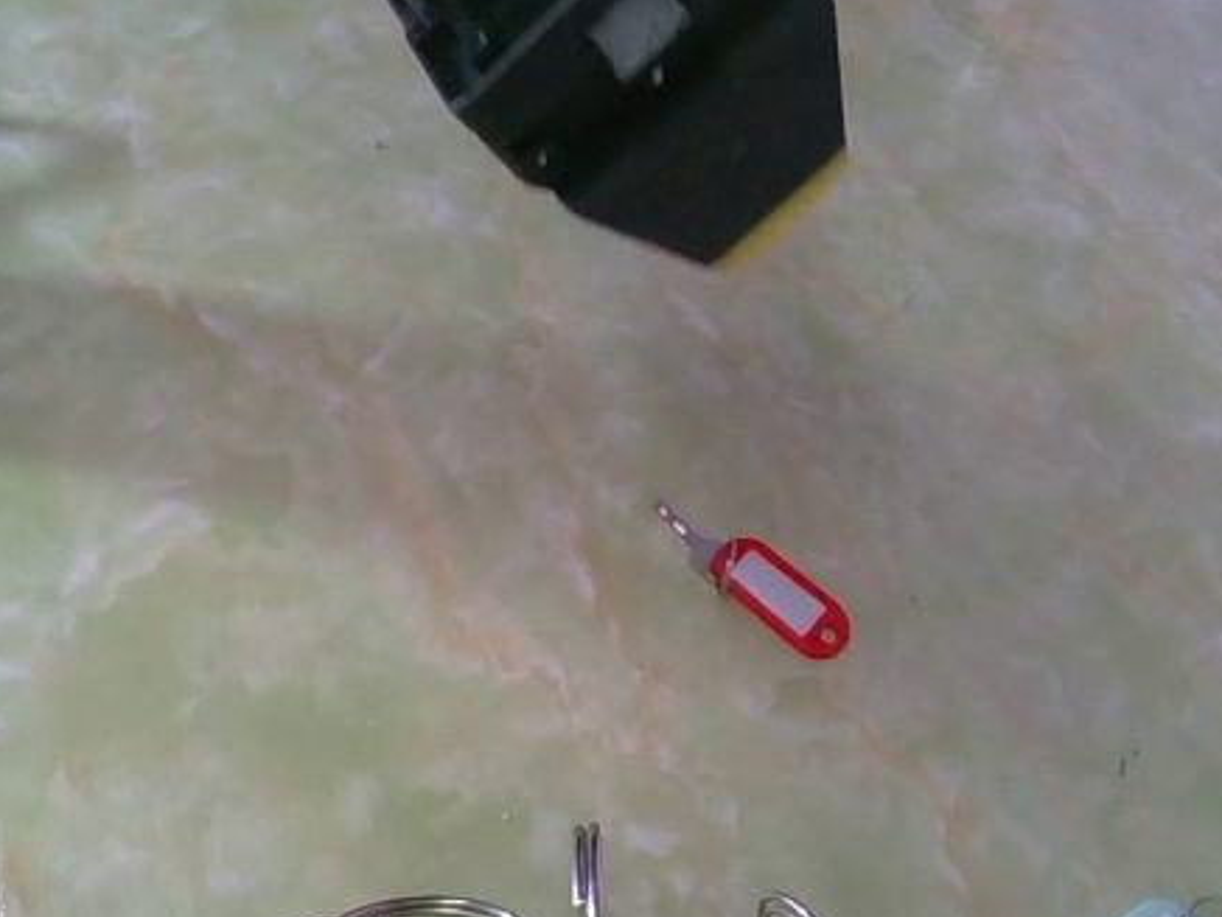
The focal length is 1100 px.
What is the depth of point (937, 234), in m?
0.449
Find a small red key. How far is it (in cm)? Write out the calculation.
Pixel: (746, 570)
Edges: (657, 503), (845, 644)
Apparent span = sqrt((845 - 657)**2 + (644 - 503)**2) = 235 px
True span ~ 7.5 cm
Distance from the camera = focal length * true span / apparent span = 1100 * 7.5 / 235 = 35.1 cm
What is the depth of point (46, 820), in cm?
27.7
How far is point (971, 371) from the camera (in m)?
0.410
